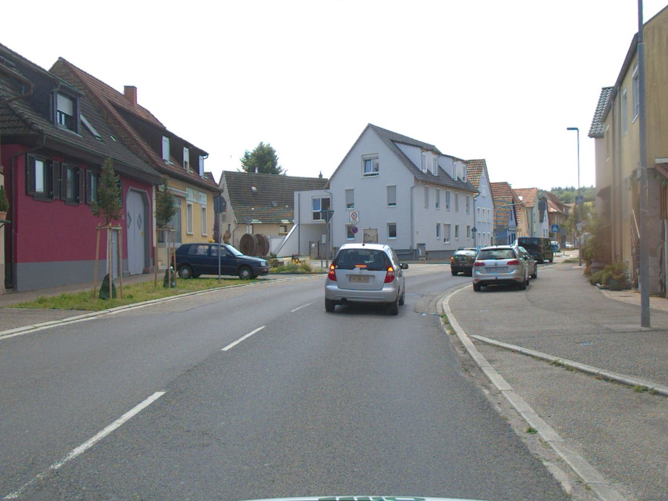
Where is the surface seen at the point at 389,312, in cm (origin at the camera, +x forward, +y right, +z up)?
(1604, 131, -140)

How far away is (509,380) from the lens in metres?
7.89

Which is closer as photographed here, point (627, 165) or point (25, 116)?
point (25, 116)

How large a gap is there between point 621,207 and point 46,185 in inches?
761

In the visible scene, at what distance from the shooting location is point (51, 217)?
21.8 m

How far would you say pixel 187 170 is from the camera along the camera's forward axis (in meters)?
39.6

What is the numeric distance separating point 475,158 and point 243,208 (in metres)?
26.7

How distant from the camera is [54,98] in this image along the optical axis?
22.7 m

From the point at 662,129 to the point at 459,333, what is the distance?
31.5 feet

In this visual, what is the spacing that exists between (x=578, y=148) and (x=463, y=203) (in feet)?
84.2

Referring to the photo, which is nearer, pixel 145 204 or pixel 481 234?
pixel 145 204

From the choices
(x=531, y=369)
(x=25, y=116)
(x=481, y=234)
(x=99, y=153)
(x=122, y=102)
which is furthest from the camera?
(x=481, y=234)

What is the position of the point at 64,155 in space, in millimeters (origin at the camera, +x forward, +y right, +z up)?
(21964, -8766, 2951)

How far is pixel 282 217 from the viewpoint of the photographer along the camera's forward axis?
79005mm

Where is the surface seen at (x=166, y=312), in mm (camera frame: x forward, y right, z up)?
(15157, -3752, -1321)

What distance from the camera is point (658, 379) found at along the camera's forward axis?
7.40 m

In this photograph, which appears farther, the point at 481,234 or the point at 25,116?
the point at 481,234

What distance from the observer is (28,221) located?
800 inches

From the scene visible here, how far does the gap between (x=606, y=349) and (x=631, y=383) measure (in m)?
2.10

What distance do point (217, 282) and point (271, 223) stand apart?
54.5 meters

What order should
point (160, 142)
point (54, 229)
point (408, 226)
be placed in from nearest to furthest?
point (54, 229)
point (160, 142)
point (408, 226)

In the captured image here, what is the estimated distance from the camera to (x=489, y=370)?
8.68 m

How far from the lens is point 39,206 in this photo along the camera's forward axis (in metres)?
21.0
